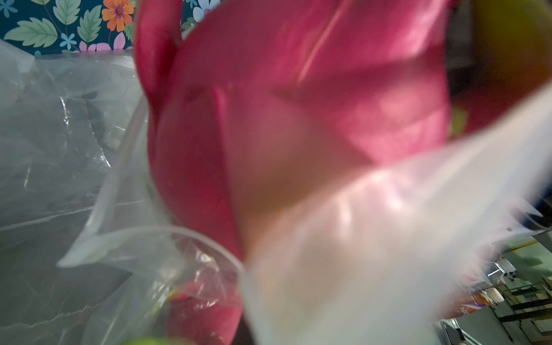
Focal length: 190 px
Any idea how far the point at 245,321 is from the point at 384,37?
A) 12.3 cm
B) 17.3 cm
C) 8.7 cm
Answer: C) 8.7 cm
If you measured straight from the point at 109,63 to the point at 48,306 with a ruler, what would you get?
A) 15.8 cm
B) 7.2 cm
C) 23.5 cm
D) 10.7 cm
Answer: C) 23.5 cm
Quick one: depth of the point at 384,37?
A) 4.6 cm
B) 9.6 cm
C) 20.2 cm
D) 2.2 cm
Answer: A) 4.6 cm
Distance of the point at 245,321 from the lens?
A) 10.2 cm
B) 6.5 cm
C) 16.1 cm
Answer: B) 6.5 cm
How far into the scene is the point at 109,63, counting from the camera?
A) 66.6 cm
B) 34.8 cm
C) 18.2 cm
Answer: C) 18.2 cm
